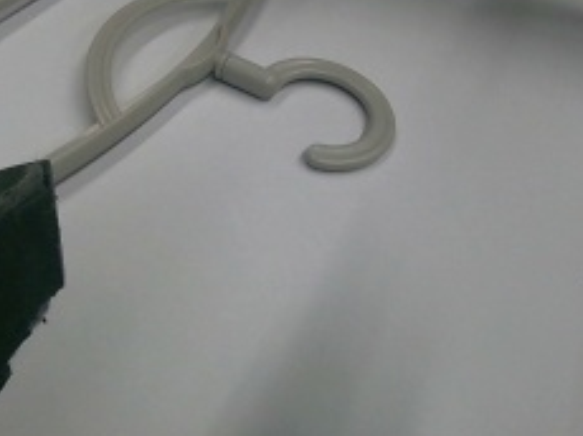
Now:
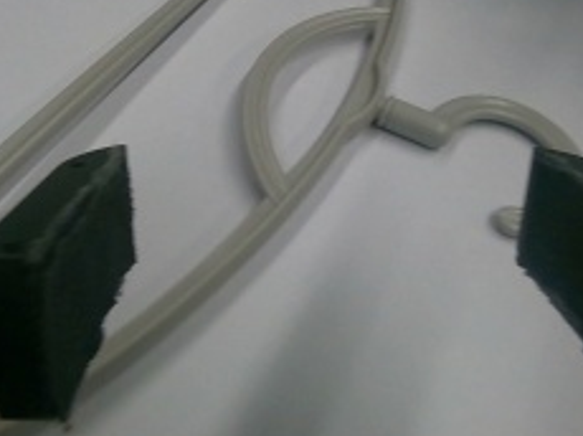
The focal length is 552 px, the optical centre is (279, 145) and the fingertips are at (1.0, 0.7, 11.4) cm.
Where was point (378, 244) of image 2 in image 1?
[196, 169]
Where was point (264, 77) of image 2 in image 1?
[119, 32]
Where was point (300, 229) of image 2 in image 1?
[126, 152]
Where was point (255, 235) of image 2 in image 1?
[82, 152]
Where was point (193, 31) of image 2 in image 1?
out of view
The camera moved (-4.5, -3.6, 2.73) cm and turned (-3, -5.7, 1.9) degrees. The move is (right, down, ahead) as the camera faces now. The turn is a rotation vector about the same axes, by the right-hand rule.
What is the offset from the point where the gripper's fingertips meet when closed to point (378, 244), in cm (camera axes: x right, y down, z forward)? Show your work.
In image 1: (196, 169)
Lens distortion: small
With the camera's turn undone = (196, 169) rotated by (3, 5.7, -1.9) degrees = (252, 142)
Disparity in x = 252 - 378 = -126 px
Pixels from centre = 252 - 279 = -27 px
Depth = (focal length · move right - pixels from centre · move ahead) / disparity = (552 · (-4.5) - (-27) · 2.73) / (-126) = (-2484 - (-73.71)) / (-126) = -2410.29 / (-126) = 19.1 cm
Right of the camera = (x - centre x) · depth / focal length = (378 - 279) · 19.1 / 552 = 3.4 cm
Down from the camera = (y - centre y) · depth / focal length = (244 - 145) · 19.1 / 552 = 3.4 cm
From the fingertips = (right, down, depth) - fingertips = (3.4, 3.4, 19.1) - (1.0, 0.7, 11.4) = (2.4, 2.7, 7.7) cm
Is that point where the fingertips would close? no
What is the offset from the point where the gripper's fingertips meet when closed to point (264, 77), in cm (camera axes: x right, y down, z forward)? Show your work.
In image 1: (119, 32)
Lens distortion: small
With the camera's turn undone = (119, 32) rotated by (3, 5.7, -1.9) degrees = (171, 9)
Disparity in x = 171 - 264 = -93 px
Pixels from centre = 171 - 279 = -108 px
Depth = (focal length · move right - pixels from centre · move ahead) / disparity = (552 · (-4.5) - (-108) · 2.73) / (-93) = (-2484 - (-294.84)) / (-93) = -2189.16 / (-93) = 23.5 cm
Right of the camera = (x - centre x) · depth / focal length = (264 - 279) · 23.5 / 552 = -0.6 cm
Down from the camera = (y - centre y) · depth / focal length = (77 - 145) · 23.5 / 552 = -2.9 cm
From the fingertips = (right, down, depth) - fingertips = (-0.6, -2.9, 23.5) - (1.0, 0.7, 11.4) = (-1.6, -3.6, 12.1) cm
Is that point where the fingertips would close? no
